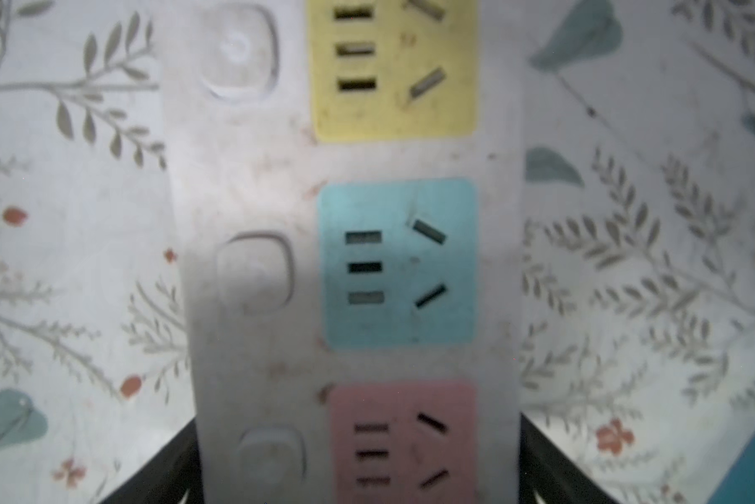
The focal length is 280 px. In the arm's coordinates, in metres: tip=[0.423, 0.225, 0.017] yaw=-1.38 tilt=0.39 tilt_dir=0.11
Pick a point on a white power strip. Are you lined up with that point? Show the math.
White power strip: pixel (345, 114)
Spot straight below the gripper: (359, 406)
Offset right in the picture ≈ -0.004 m
Offset up in the picture ≈ 0.077 m
Picture right, in the arm's axes = (cos(yaw), sin(yaw)) = (cos(-1.38), sin(-1.38)) = (0.190, -0.982)
Picture up, in the arm's axes = (-sin(yaw), cos(yaw)) = (0.982, 0.190)
Move = offset right × picture right + offset up × picture up = -0.004 × (0.190, -0.982) + 0.077 × (0.982, 0.190) = (0.075, 0.019) m
Goal = tip + move = (0.423, 0.225) + (0.075, 0.019) = (0.498, 0.244) m
Length of the move = √(0.075² + 0.019²) = 0.077 m
Lined up (within 0.02 m)? 0.077 ≥ 0.02, so no
